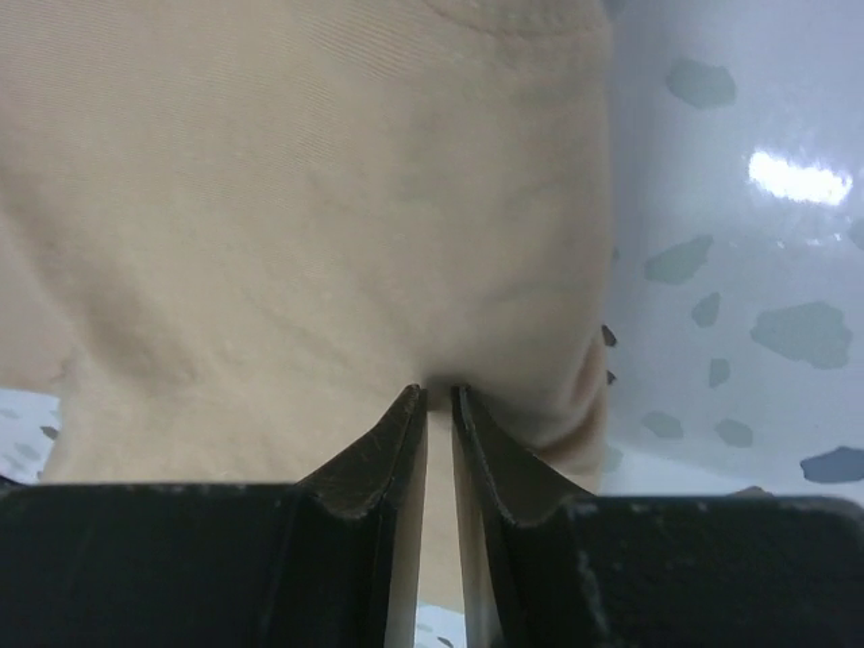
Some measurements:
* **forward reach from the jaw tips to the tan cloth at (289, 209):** 2.7 centimetres.
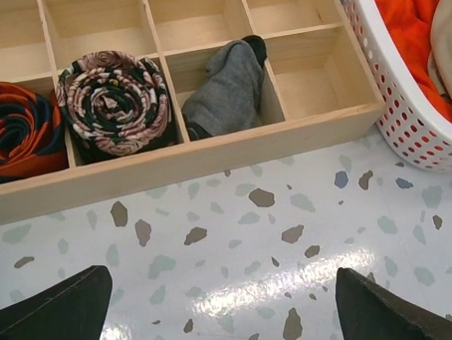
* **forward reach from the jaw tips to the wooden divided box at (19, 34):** 23.5 centimetres.
